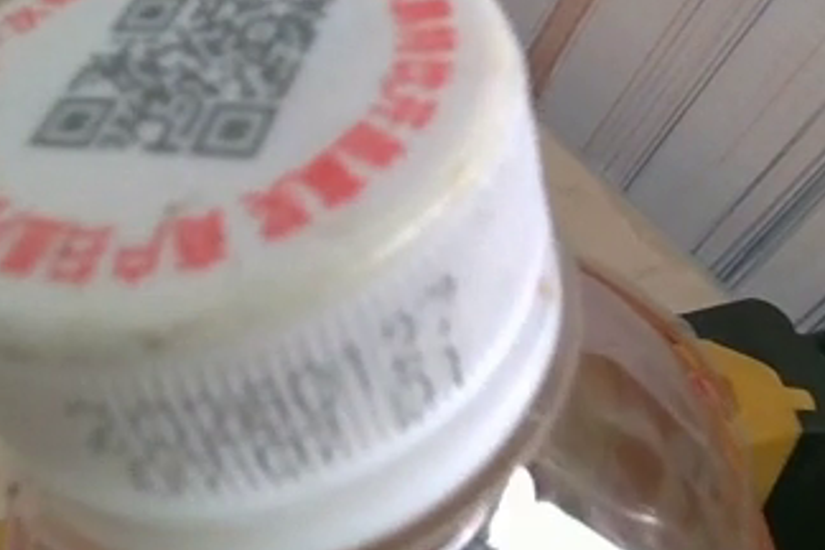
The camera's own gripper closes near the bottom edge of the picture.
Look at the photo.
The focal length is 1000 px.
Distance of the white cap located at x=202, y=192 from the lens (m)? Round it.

0.05 meters

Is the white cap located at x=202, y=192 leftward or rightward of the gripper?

left

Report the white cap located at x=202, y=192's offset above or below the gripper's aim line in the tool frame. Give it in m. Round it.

0.05 meters up

